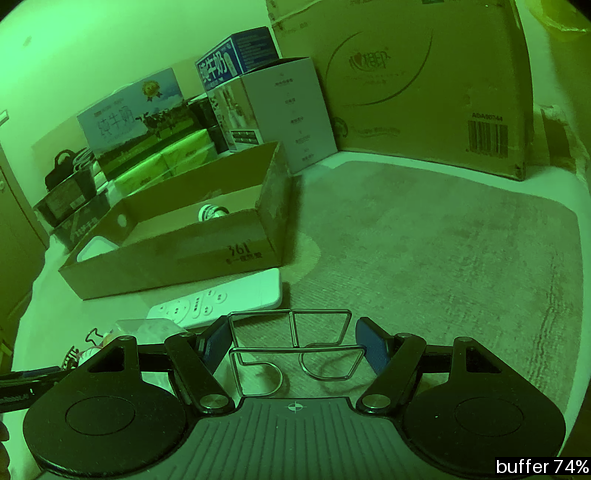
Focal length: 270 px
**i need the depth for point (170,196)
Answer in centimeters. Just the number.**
45.6

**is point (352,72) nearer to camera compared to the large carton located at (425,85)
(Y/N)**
N

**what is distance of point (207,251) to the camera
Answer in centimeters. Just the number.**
25.7

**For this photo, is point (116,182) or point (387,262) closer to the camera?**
point (387,262)

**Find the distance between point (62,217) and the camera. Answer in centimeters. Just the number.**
52.1

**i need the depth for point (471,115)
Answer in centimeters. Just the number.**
25.4

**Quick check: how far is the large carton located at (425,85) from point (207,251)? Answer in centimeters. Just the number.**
32.9

